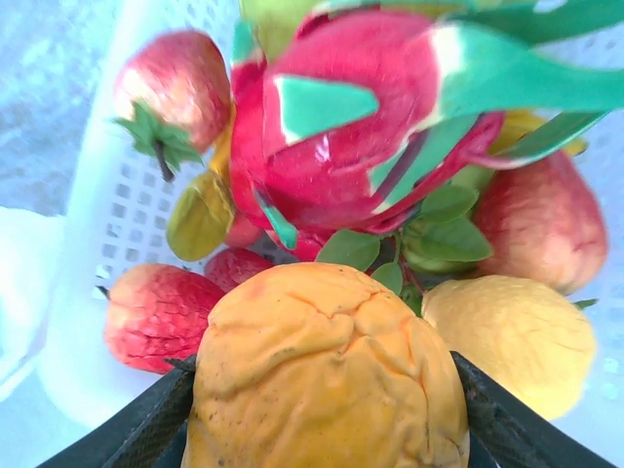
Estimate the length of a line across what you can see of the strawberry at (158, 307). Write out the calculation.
Real size ~ 4.8 cm
Opposite edges: (130, 365), (179, 268)
Apparent size = sqrt((179 - 130)**2 + (365 - 268)**2) = 109 px
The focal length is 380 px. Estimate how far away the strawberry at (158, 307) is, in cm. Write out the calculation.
Distance = focal length * real size / apparent size = 380 * 4.8 / 109 = 16.7 cm
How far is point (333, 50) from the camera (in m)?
0.130
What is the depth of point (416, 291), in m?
0.177
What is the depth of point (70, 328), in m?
0.174
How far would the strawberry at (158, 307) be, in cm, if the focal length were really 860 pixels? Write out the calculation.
Distance = focal length * real size / apparent size = 860 * 4.8 / 109 = 37.9 cm
